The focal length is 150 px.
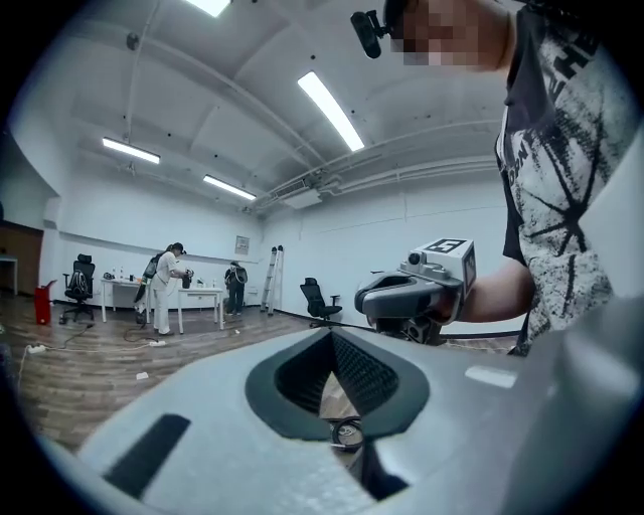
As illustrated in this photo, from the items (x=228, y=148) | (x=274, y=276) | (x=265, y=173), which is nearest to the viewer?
(x=228, y=148)

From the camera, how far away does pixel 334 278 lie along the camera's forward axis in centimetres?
342.9

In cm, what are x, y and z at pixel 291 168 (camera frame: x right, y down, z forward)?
(-79.8, -203.9, 325.5)

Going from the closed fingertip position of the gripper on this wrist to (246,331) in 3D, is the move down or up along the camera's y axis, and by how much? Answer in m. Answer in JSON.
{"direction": "down", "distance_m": 1.483}

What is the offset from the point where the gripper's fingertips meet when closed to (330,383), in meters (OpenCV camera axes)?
(0.048, 1.294, 1.187)

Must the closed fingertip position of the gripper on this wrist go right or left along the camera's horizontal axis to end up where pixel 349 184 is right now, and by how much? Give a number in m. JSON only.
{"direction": "right", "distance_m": 0.482}

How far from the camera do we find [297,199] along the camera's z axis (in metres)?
3.64

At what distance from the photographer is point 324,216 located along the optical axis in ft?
12.55

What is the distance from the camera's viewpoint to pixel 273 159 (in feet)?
9.69

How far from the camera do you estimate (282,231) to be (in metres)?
4.71

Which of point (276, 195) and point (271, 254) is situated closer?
point (276, 195)

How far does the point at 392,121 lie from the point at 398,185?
1.28m

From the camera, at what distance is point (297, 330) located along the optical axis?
9.643 feet

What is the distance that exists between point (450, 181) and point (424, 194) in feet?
1.97

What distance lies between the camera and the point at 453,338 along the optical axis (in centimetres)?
190.2

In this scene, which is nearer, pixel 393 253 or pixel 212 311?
pixel 393 253

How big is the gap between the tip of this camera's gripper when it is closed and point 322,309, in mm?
3096

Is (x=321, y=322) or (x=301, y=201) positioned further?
(x=301, y=201)

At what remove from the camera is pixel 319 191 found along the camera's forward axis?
10.927 feet

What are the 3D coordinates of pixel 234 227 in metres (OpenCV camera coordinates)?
(-2.989, -0.893, 4.560)

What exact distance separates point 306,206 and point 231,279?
9.704 ft

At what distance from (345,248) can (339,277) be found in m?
0.65

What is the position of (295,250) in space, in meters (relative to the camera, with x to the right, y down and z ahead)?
(-0.847, -0.106, 4.256)

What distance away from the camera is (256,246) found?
17.079 feet

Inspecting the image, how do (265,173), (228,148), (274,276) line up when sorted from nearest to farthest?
(228,148)
(265,173)
(274,276)

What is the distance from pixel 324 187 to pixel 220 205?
3.42m

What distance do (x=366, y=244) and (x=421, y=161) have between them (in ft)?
6.68
